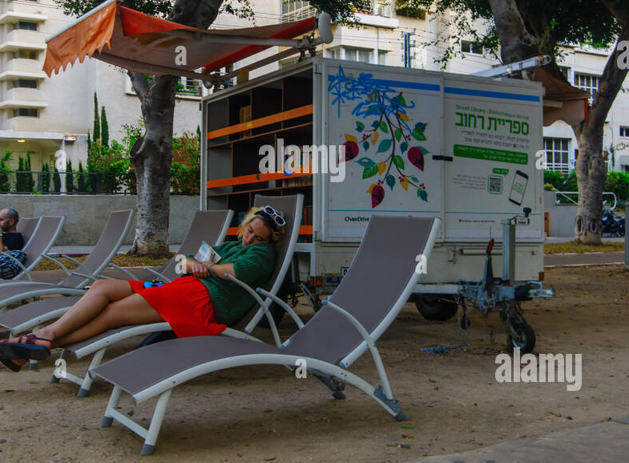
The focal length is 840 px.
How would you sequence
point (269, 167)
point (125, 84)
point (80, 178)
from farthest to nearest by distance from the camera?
point (125, 84) > point (80, 178) > point (269, 167)

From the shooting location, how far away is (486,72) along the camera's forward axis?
29.2ft

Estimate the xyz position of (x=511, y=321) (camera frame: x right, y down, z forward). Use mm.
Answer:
(1705, 774, 7340)

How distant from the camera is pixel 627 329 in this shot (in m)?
9.21

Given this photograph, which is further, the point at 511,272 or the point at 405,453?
the point at 511,272

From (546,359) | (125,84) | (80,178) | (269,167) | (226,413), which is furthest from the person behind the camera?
(125,84)

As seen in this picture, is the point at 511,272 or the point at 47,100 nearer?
the point at 511,272

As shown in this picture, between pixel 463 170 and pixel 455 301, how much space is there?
152 cm

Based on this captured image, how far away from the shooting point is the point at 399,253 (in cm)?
544

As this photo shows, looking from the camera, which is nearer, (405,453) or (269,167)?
(405,453)

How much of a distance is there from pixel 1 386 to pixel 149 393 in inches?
85.3

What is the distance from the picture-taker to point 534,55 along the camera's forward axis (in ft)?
39.8

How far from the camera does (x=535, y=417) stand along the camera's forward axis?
517 centimetres

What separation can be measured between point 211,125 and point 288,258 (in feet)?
14.4

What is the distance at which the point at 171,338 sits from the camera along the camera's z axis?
5.92m

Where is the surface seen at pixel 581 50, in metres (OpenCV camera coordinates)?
(14.44, -9.77, 45.40)

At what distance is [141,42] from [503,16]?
18.2 ft

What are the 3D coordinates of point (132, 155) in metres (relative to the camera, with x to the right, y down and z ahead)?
(-3.68, -1.54, 16.90)

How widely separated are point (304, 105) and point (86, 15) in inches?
92.7

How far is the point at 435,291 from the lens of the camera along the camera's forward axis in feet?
25.8

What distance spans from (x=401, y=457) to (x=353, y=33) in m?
37.9

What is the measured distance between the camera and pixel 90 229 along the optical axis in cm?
2235

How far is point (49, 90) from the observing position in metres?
41.1
